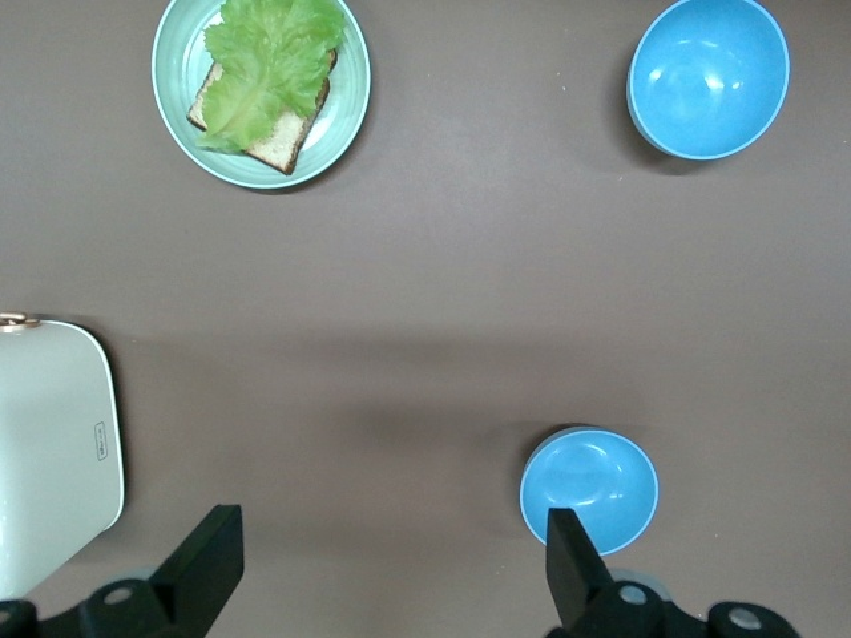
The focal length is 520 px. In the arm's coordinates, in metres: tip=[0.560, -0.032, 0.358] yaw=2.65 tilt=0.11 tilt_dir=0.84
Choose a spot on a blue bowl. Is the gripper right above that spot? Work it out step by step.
Blue bowl: at (589, 471)
Where the gripper would land: (428, 316)
Gap right in the picture ≈ 0.167 m
Gap up in the picture ≈ -0.167 m
Picture right, in the arm's axes = (cos(yaw), sin(yaw)) = (cos(2.65), sin(2.65)) = (-0.882, 0.472)
Picture up, in the arm's axes = (-sin(yaw), cos(yaw)) = (-0.472, -0.882)
Move = gap right × picture right + gap up × picture up = 0.167 × (-0.882, 0.472) + (-0.167) × (-0.472, -0.882) = (-0.068, 0.226) m
New position = tip + move = (0.560, -0.032) + (-0.068, 0.226) = (0.492, 0.194) m
Distance to move = √((-0.068)² + 0.226²) = 0.236 m
Lined up (within 0.02 m)? 0.236 ≥ 0.02, so no
